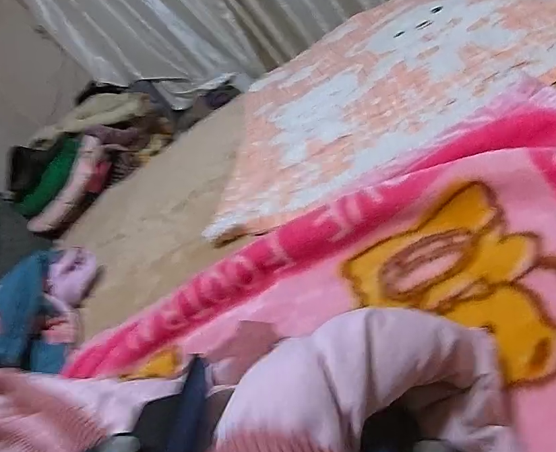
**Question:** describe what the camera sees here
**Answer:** A tilted indoor view of bright blankets spread over a beige floor covering, with piles of clothes at the left, a silvery curtain behind and puffy pale pink fabric up close.

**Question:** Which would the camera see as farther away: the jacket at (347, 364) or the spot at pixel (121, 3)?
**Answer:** the spot at pixel (121, 3)

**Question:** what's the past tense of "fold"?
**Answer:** The past tense of "fold" is "folded".

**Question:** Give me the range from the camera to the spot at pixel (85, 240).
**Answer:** approx. 142.7 cm

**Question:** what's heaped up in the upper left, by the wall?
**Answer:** a pile of clothes

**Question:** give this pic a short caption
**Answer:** Colorful blankets and heaped clothes in a room

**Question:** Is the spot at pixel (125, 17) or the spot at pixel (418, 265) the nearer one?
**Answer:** the spot at pixel (418, 265)

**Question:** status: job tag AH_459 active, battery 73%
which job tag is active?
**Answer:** AH_459

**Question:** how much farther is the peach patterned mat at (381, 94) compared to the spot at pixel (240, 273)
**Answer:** approx. 19.8 cm

